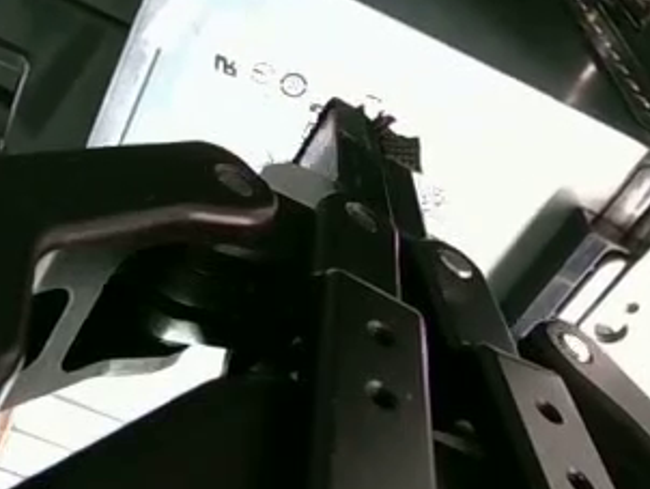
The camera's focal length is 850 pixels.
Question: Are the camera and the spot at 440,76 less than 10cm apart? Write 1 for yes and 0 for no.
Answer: 0

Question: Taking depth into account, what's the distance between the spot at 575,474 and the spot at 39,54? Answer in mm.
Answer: About 267mm, straight-line.

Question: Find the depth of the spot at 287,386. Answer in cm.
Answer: About 9.1cm from the camera.

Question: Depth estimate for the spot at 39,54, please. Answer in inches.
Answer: Roughly 11.9in from the viewpoint.

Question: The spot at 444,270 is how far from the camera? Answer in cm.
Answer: It's roughly 12.6cm from the lens.

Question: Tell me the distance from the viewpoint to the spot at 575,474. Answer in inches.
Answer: Roughly 3.4in from the viewpoint.

